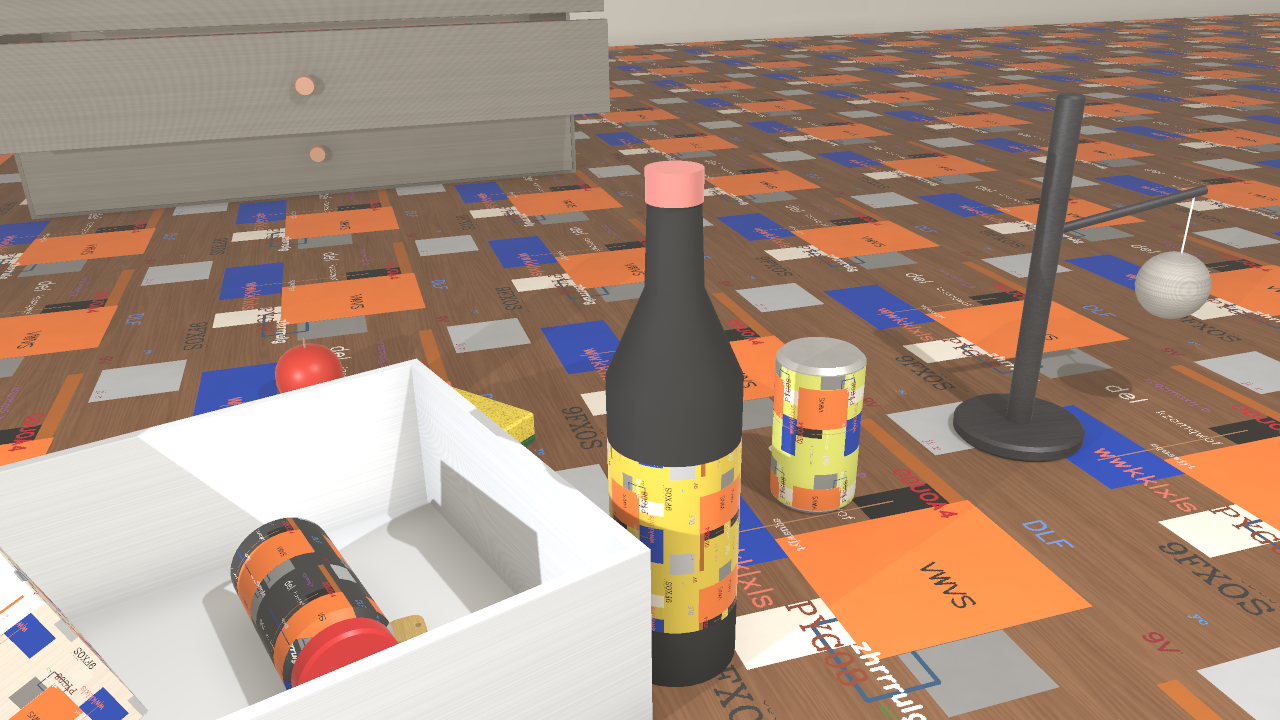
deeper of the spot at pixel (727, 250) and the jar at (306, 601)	spot at pixel (727, 250)
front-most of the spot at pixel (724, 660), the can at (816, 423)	spot at pixel (724, 660)
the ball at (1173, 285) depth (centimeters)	79.2
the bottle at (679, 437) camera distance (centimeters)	50.6
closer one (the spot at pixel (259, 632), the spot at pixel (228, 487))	spot at pixel (259, 632)
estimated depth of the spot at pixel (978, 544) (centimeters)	70.2
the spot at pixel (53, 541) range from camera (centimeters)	60.9
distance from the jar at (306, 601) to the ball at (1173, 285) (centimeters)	69.8
